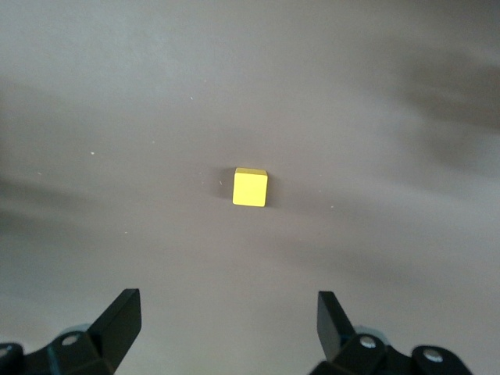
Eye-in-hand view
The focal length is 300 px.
Operator check: the yellow block seen at [251, 181] left or right of TCP?
(A) left
(B) right

B

Would a 20 cm advance of the TCP along its approach vector fall short of the yellow block seen at [251, 181]?
(A) Yes
(B) No

A

As the gripper's camera sees it, which way, up or down, to aim at the yellow block seen at [251, 181]?
(A) down
(B) up

B

